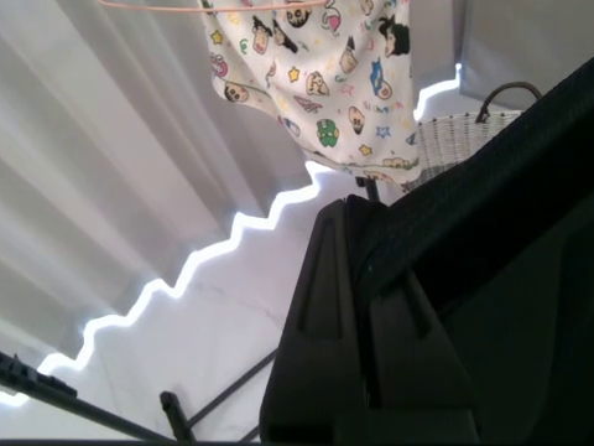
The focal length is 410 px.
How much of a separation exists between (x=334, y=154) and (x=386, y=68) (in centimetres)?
21.3

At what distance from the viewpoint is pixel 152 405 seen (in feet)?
3.800

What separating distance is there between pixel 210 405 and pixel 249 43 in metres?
0.928

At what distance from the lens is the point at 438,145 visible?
3.240 ft

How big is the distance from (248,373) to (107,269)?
0.554 meters

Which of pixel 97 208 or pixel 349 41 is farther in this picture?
pixel 97 208

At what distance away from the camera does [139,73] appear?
1.041 m

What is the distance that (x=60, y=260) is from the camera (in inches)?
46.33

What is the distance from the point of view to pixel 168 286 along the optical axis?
1.404 m

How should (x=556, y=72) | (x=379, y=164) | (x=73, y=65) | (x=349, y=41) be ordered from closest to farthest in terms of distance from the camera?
(x=349, y=41), (x=379, y=164), (x=73, y=65), (x=556, y=72)

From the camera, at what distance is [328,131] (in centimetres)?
69.9

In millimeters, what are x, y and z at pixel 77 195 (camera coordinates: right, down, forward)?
(-599, -76, 1115)

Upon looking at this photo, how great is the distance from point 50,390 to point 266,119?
36.62 inches

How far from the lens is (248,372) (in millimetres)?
1144

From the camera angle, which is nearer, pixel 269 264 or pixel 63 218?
pixel 63 218

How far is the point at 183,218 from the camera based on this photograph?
134.2 centimetres

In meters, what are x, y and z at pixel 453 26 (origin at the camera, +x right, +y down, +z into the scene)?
(0.611, -0.767, 1.544)

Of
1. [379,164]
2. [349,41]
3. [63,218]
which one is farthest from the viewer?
[63,218]

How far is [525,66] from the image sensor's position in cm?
142.2

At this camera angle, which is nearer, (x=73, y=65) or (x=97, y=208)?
(x=73, y=65)

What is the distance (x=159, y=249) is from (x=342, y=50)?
0.997 metres

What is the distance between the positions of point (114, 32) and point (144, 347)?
0.910 metres

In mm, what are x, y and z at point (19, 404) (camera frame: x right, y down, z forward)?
(-859, 562, 1264)
